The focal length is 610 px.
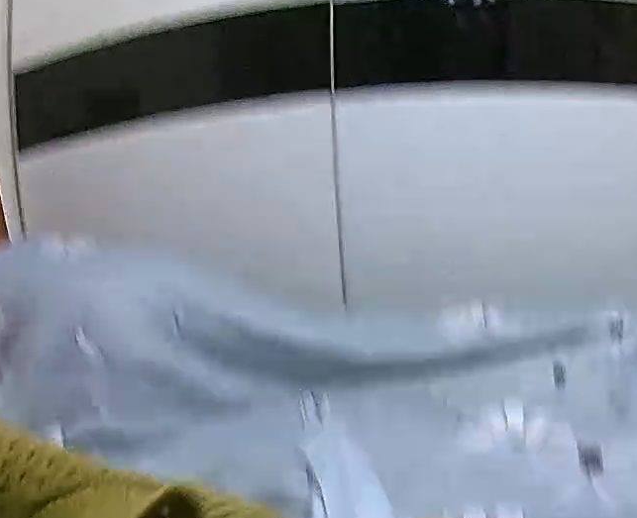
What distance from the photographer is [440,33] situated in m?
1.39

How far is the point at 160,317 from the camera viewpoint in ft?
3.54

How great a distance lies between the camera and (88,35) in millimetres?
1533

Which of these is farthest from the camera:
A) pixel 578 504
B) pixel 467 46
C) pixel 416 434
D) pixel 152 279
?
pixel 467 46

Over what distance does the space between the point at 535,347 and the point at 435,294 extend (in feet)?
1.32

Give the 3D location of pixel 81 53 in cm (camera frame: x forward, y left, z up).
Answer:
(154.9, 68.9, 58.5)

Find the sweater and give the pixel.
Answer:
[9, 499]

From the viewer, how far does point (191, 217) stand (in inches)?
62.71

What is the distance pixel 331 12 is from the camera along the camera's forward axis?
142.0 centimetres

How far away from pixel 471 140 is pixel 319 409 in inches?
30.26

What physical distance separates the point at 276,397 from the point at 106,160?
90.1cm

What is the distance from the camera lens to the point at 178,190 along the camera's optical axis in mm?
1586

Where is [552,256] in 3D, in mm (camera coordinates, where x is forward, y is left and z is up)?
(1448, -581, 17)

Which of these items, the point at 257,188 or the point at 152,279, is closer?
the point at 152,279

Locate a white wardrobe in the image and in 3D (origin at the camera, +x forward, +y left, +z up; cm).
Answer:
[354,155], at (149.1, -7.9, 25.6)

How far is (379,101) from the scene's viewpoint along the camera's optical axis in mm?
1453

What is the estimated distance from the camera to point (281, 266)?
61.91 inches

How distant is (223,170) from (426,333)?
692 millimetres
